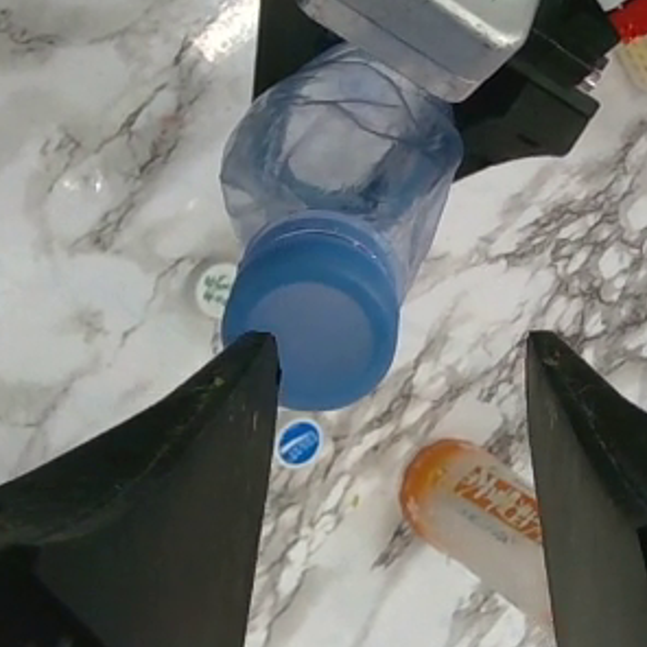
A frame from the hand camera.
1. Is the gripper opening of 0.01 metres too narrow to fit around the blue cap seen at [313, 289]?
Yes
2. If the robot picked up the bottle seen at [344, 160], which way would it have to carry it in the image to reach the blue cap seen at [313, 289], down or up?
Down
